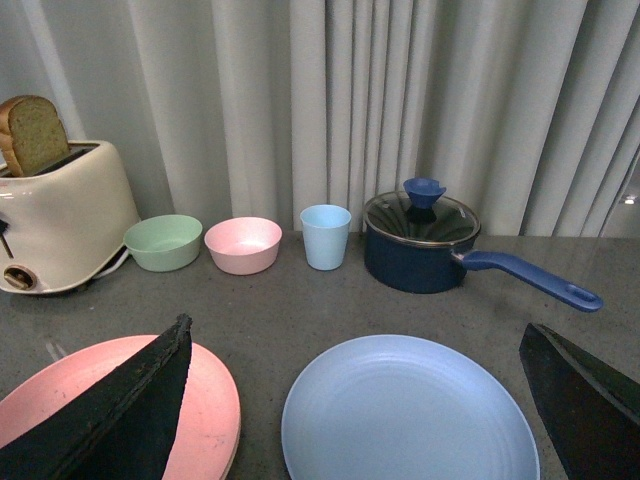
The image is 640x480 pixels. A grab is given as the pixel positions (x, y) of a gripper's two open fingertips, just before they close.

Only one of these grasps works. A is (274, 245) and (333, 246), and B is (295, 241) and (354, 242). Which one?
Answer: B

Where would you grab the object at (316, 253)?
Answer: [[297, 243], [353, 243]]

